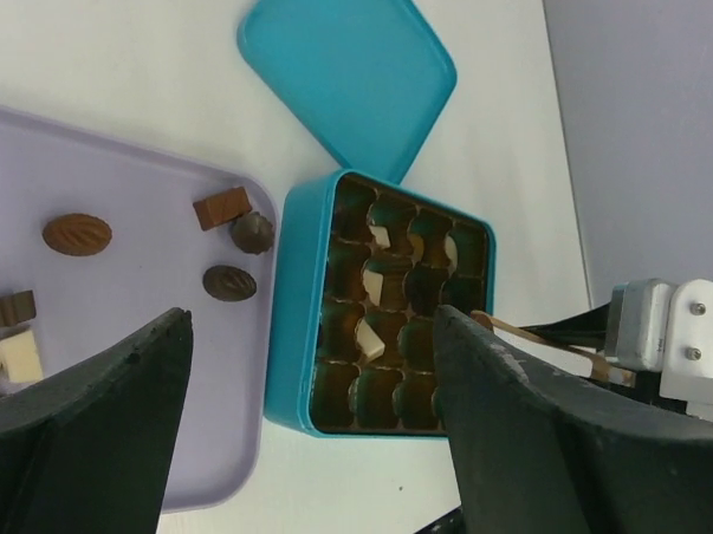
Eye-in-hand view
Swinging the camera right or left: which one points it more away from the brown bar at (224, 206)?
right
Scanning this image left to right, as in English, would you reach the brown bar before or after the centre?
before
